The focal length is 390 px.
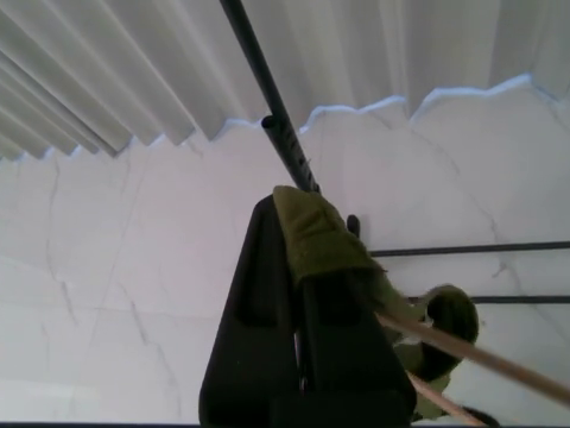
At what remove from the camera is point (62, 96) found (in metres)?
1.46

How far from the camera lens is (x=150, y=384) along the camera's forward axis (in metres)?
1.21

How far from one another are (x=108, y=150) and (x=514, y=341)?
170.1 centimetres

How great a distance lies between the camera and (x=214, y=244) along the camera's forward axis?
1402mm

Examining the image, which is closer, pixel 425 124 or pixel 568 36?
pixel 568 36

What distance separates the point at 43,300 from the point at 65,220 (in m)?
0.38

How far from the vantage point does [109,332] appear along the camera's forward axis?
4.433 feet

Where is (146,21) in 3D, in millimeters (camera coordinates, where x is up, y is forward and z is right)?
(616, 1190, -443)

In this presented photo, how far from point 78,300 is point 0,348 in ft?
1.20

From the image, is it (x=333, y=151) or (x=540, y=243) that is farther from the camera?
(x=333, y=151)

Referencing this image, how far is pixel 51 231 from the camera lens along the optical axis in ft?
5.49

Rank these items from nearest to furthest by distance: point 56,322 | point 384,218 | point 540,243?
point 540,243 → point 384,218 → point 56,322

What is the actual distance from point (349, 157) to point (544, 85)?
628mm

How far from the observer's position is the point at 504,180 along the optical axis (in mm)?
1210

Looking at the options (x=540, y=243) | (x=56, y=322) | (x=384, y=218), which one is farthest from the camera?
(x=56, y=322)

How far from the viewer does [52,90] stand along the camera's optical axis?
4.683 ft

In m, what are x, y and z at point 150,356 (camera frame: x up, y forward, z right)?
(-0.482, 1.264, -0.457)

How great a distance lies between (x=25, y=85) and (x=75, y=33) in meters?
0.39

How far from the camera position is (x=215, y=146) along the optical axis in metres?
1.61

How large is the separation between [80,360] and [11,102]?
3.770ft

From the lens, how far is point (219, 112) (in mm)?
1598

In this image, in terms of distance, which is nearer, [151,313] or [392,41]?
[392,41]

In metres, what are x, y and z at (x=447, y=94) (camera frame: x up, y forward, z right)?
(0.417, 1.393, 0.562)
